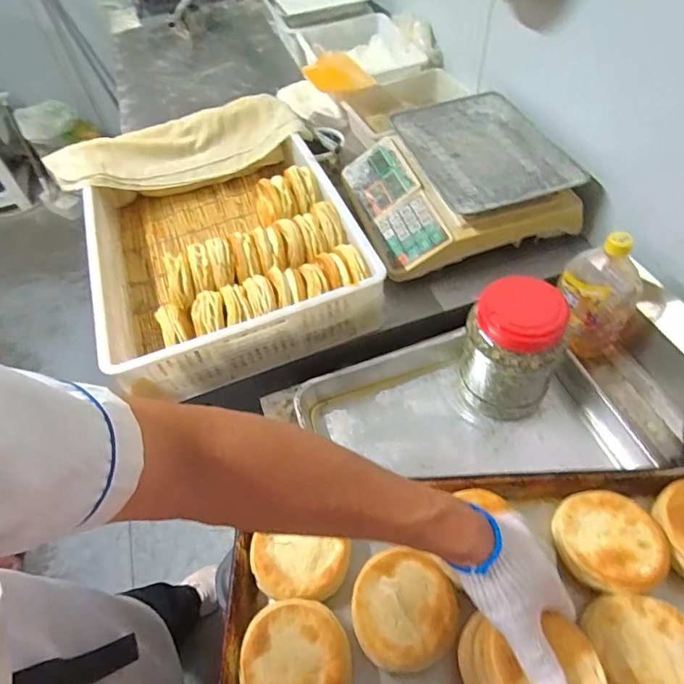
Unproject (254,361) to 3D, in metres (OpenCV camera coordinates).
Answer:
(-0.131, 0.030, 0.715)

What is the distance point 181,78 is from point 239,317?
1343mm

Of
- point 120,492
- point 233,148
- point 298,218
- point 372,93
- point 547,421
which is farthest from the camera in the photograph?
point 372,93

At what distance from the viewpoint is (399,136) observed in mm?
972

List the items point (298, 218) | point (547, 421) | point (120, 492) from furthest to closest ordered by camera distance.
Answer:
point (298, 218)
point (547, 421)
point (120, 492)

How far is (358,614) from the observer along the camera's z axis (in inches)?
19.45

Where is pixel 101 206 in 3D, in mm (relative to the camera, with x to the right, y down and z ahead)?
(-482, -272, 950)

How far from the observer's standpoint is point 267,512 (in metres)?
0.339

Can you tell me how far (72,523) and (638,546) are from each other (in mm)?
535

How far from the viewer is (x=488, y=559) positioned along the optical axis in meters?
0.379

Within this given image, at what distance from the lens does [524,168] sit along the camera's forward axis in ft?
2.724

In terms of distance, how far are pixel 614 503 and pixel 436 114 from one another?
2.676ft

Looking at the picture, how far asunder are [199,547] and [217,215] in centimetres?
98.5

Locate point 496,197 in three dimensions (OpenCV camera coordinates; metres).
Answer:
(0.256, -0.240, 0.787)

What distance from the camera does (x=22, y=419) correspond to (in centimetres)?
24.6

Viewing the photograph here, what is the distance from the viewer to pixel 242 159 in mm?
1019

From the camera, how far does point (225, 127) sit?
1.034m

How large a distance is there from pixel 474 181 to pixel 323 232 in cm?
28.7

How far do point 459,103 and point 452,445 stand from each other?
73.8 centimetres

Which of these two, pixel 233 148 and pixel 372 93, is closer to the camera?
pixel 233 148

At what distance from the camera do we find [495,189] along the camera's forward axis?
81.5cm

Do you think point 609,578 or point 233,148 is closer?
point 609,578

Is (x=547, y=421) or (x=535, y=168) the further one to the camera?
(x=535, y=168)
